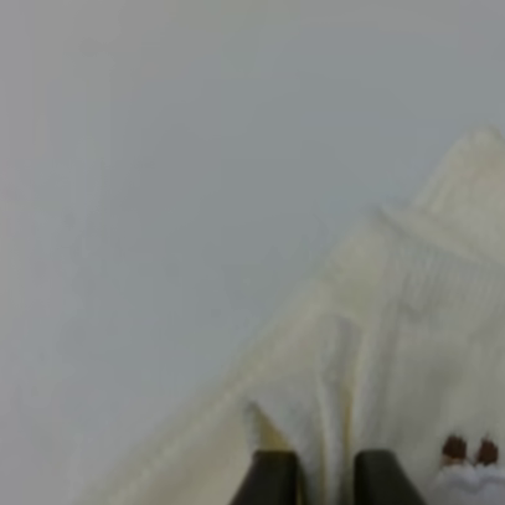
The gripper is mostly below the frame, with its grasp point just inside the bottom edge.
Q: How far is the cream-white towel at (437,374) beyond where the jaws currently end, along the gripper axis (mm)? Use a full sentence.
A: The axial distance from the jaws to the cream-white towel at (437,374) is 47 millimeters.
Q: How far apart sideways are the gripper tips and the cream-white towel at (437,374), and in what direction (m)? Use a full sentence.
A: Measured left/right from the fingertips, the cream-white towel at (437,374) sits 0.028 meters to the right.
